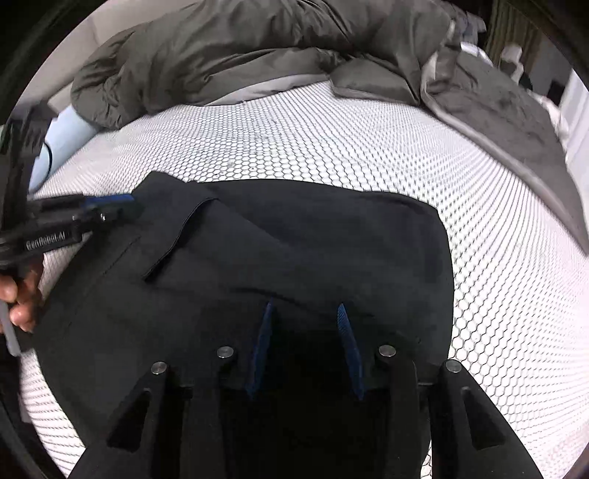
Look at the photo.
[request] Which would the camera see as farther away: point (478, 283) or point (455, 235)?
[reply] Point (455, 235)
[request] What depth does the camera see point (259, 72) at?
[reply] 368 mm
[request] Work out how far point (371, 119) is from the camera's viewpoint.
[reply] 315 mm
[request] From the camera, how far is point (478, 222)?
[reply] 187 mm
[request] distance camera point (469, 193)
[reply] 212 mm
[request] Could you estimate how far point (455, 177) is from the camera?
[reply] 230 mm
